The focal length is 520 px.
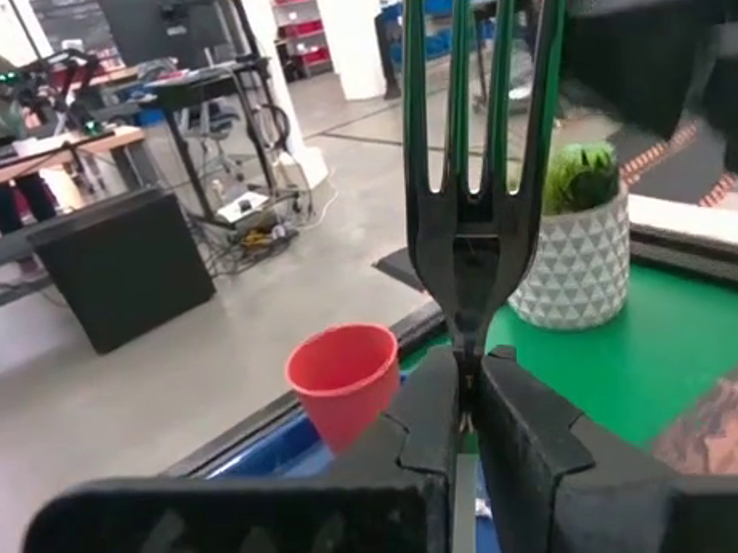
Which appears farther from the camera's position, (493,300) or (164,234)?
(164,234)

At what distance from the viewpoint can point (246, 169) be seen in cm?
417.5

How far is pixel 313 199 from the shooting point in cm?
423.7

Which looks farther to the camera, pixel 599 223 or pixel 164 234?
pixel 164 234

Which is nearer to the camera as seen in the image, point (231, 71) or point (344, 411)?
point (344, 411)

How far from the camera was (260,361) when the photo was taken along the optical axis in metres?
2.44

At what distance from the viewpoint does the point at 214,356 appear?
2578 millimetres

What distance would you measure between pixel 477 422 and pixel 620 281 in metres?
0.50

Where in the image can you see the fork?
(462, 162)

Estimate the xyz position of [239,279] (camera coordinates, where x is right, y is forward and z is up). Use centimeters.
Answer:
(-77.8, 326.7, -2.1)

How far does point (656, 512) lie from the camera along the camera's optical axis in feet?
0.12

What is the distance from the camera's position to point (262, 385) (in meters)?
2.28

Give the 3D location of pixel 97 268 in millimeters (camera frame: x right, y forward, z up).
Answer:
(-1325, 2677, 38)

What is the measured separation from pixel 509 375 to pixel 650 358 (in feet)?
1.56

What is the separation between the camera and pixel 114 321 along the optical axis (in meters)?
2.80

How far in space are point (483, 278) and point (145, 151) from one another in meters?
3.12

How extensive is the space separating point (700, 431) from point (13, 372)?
332.3 cm

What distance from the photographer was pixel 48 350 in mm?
3041
